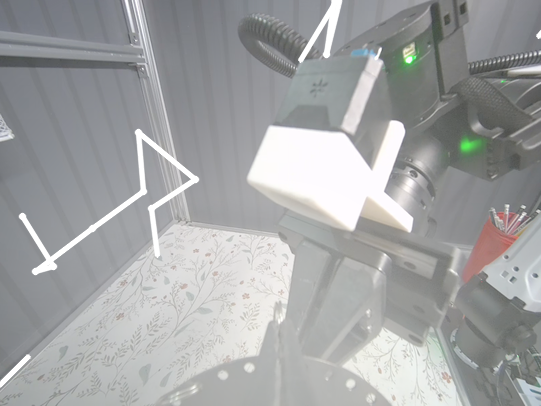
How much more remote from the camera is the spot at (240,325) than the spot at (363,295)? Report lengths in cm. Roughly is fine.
34

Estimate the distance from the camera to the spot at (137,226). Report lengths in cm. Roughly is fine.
66

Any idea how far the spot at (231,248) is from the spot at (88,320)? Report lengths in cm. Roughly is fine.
33

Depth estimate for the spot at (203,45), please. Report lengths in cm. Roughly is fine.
57

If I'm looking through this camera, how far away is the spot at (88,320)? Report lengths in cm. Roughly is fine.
47

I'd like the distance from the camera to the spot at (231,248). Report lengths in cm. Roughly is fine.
65

